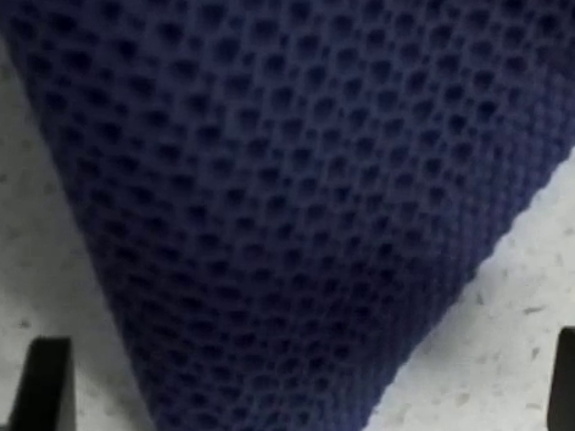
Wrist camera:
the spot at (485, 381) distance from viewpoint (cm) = 19.2
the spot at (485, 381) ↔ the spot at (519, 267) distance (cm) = 2.8
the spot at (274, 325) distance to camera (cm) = 15.1
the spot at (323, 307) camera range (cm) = 15.4
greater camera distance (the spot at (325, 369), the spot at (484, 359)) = spot at (484, 359)
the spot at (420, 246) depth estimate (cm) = 15.9
